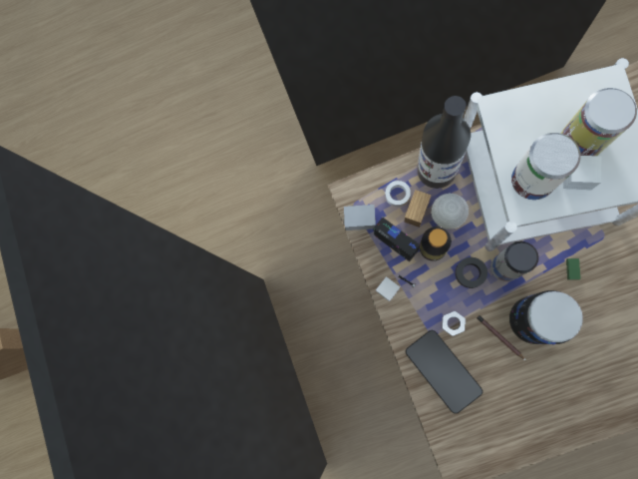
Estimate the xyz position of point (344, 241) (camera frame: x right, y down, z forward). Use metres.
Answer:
(0.086, 0.008, 1.896)

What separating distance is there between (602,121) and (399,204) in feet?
1.288

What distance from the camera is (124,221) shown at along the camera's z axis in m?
0.866

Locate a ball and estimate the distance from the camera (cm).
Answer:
(450,211), 101.1 cm

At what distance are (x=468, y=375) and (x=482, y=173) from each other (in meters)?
0.376

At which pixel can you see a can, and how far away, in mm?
(601, 120), 766 mm

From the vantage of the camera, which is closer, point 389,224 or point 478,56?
point 389,224

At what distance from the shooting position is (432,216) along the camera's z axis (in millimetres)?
1046

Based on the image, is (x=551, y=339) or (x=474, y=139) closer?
(x=551, y=339)

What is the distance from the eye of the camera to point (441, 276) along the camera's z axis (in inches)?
41.59

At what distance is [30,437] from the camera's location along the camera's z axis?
1903mm

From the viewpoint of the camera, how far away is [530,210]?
2.876 ft

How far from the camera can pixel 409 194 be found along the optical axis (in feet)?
3.520

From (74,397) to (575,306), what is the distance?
730mm

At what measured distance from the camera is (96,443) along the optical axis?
1.853 feet

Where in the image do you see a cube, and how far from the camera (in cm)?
(585, 174), 83.6 cm

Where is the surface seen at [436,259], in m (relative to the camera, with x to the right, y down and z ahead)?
(0.219, 0.038, 1.051)

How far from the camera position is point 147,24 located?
2.143 m

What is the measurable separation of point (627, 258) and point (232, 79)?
1.492 meters

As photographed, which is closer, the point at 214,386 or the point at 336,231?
the point at 214,386
